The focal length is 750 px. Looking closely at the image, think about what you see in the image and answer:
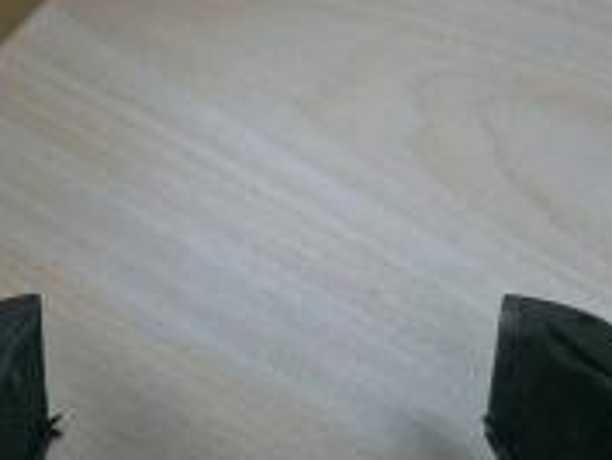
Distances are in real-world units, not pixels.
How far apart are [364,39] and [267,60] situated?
0.066 ft

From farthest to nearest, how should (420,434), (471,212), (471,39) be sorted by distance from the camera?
(471,39) → (471,212) → (420,434)

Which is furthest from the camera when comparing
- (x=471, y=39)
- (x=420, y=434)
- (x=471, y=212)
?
(x=471, y=39)

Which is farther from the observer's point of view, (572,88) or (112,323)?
(572,88)

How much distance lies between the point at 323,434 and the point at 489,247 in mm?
44

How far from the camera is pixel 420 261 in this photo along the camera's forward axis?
0.428ft

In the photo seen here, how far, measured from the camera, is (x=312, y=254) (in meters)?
0.13

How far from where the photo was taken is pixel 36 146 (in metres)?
0.14

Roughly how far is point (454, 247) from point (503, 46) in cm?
4.9

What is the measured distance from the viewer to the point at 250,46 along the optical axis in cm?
15.3

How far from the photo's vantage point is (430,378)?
0.12 m

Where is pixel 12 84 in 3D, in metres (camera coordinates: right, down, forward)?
(-0.058, -0.029, 0.144)

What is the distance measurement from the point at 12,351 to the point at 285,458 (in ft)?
0.16

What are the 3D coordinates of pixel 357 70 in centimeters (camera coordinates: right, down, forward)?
(0.9, -3.1, 15.2)

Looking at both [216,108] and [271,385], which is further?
[216,108]

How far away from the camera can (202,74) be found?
0.488 feet

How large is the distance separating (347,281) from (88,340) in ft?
0.14

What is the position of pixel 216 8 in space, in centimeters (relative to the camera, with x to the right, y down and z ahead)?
(-1.9, -4.6, 15.8)

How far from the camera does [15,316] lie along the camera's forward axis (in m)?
0.08

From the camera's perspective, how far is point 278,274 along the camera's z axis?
12.7 cm

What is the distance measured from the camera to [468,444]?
11.3cm

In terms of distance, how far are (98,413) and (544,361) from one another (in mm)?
65
